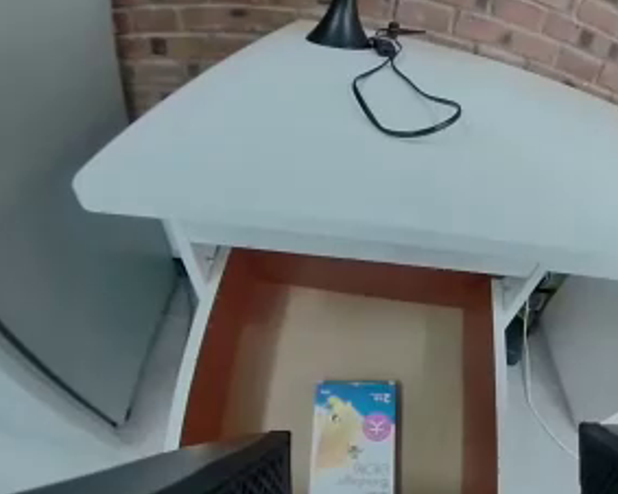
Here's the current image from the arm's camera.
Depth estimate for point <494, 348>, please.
Roughly 276 millimetres.
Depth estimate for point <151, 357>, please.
Roughly 921 millimetres.
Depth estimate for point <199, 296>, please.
Roughly 333 millimetres.
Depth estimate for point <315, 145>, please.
Roughly 234 millimetres.
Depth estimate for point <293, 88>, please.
Roughly 314 millimetres.
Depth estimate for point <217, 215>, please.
Roughly 185 millimetres.
